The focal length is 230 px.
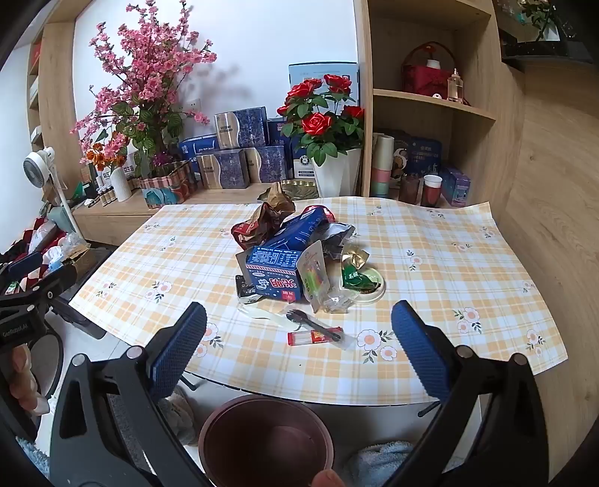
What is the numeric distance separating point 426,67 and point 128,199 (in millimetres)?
1585

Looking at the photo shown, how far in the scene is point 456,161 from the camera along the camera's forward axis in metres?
0.757

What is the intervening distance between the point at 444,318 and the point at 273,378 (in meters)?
0.306

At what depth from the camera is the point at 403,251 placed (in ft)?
1.642

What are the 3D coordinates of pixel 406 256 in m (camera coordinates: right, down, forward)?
(0.240, 0.037, 0.481)

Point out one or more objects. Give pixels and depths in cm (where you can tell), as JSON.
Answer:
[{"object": "pale round lid", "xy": [376, 276], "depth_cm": 41.9}, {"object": "blue carton", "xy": [275, 277], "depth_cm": 35.6}, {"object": "small red-and-clear wrapper", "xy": [315, 337]}, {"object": "clear plastic packet", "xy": [316, 277]}, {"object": "yellow plaid tablecloth", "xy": [431, 285], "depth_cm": 40.5}, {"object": "longer blue box", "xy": [303, 229], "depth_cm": 39.5}]

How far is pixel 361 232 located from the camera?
1.881 feet

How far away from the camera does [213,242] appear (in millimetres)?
572

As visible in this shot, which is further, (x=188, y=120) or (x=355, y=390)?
(x=188, y=120)

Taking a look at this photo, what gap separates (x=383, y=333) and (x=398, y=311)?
0.275 meters

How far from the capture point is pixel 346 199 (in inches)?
28.01

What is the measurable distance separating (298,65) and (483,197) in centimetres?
83.5

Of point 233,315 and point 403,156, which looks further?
point 403,156

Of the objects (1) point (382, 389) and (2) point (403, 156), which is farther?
(2) point (403, 156)

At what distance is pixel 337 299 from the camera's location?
1.252 feet

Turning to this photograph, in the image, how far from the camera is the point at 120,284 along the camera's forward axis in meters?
0.447

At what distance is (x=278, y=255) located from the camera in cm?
35.6

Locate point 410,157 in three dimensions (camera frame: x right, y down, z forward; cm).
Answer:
(45.3, -33.7, 82.3)
